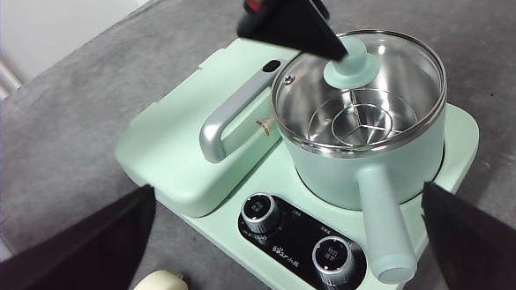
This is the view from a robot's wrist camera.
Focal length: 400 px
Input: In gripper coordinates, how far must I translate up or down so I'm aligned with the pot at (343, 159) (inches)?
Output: Down by 3.4 in.
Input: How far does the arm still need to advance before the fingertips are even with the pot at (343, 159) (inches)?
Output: 6.9 in.
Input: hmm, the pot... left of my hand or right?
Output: Right.
